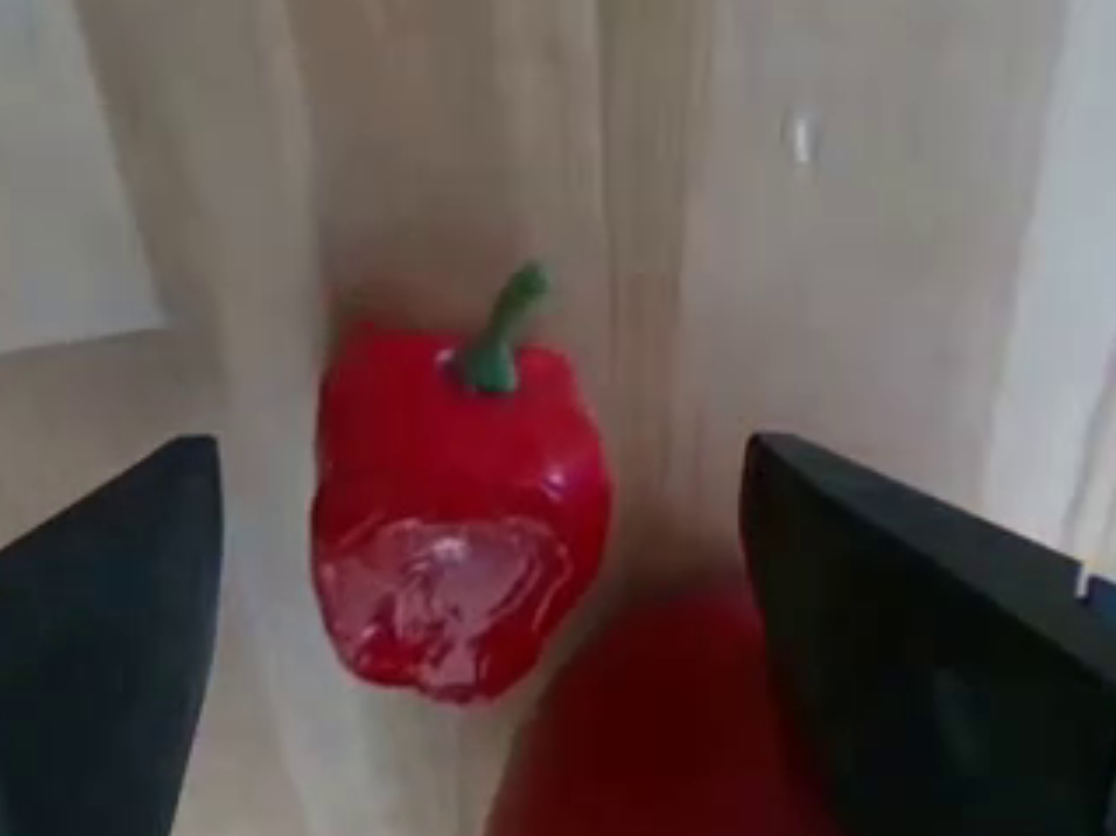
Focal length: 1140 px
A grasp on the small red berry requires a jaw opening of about three centimetres.
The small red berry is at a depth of ten centimetres.
